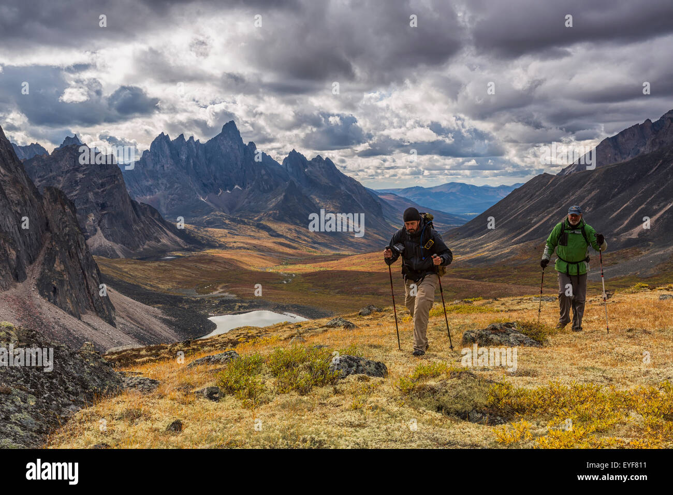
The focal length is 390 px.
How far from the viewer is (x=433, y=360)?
1198 centimetres

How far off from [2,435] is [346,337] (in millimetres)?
14136

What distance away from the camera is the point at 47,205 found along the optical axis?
67.9m

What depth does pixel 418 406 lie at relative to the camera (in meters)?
8.00

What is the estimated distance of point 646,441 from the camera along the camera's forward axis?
5.61 meters

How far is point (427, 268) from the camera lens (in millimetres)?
13258

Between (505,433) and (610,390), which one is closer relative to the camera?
(505,433)

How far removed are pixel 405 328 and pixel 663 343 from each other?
10.2 m

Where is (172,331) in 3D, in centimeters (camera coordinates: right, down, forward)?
(-3084, 1574, 7294)

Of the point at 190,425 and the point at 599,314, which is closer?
the point at 190,425

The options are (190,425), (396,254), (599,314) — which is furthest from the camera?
(599,314)

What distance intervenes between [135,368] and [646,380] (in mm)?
19548

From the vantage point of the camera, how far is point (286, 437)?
643cm

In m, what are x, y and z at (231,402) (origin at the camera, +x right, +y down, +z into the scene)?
(-2.38, 3.52, 8.79)

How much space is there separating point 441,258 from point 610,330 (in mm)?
8042

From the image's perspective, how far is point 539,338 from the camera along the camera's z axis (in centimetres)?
1455

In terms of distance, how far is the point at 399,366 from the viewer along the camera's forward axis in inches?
450

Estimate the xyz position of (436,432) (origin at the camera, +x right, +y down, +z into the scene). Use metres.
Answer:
(1.71, 3.15, 6.60)

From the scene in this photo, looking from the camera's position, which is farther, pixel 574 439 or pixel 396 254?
pixel 396 254

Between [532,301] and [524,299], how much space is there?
4068 mm

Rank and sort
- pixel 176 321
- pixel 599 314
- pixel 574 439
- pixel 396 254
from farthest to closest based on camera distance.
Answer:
pixel 176 321 → pixel 599 314 → pixel 396 254 → pixel 574 439

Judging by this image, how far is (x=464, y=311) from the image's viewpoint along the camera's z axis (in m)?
26.8

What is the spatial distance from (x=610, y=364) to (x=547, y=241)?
7004 mm
